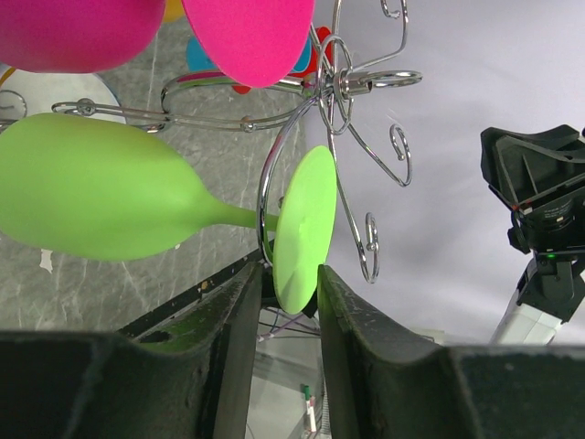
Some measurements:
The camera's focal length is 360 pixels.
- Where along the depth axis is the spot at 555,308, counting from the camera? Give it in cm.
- Looks like 43.8 centimeters.
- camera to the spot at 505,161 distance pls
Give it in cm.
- It's about 36.5 centimeters away.
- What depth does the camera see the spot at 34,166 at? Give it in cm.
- I'd say 16.8 centimeters.
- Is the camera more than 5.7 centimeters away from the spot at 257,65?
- Yes.
